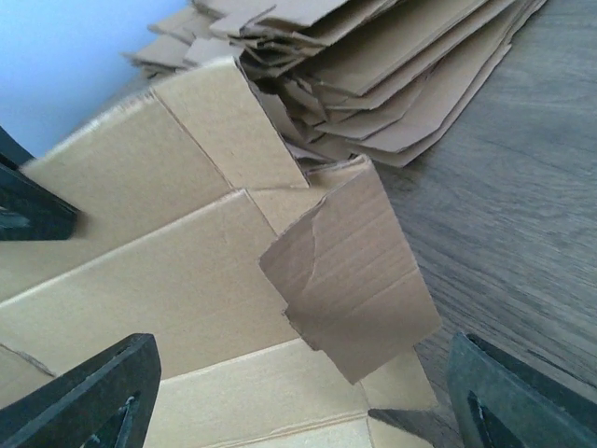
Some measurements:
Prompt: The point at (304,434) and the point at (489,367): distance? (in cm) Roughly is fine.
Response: Approximately 18 cm

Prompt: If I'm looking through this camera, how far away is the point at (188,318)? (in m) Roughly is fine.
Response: Approximately 0.18 m

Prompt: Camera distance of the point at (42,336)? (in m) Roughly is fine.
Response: Approximately 0.20 m

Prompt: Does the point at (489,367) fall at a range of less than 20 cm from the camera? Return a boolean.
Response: True

